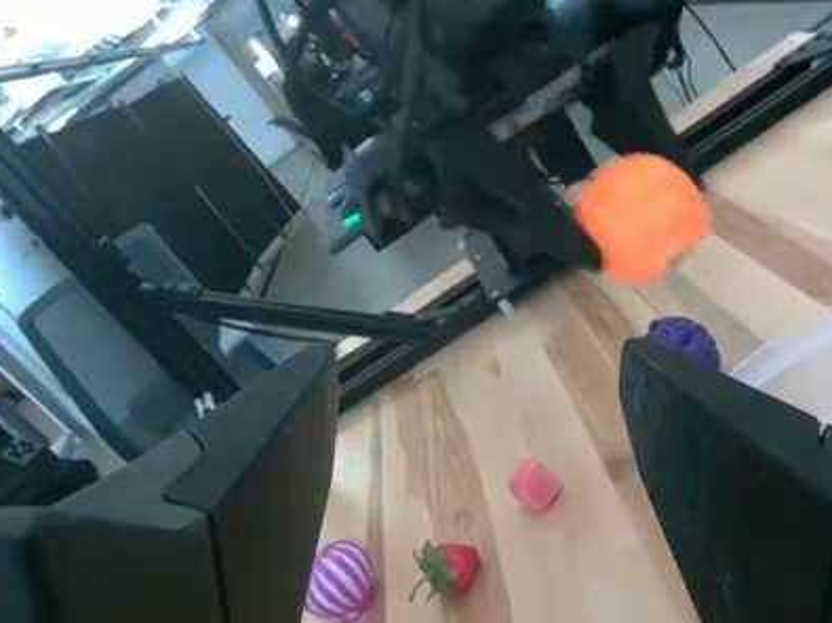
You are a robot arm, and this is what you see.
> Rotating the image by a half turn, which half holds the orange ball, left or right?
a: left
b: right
a
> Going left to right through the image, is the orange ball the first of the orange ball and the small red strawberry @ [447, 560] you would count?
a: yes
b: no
b
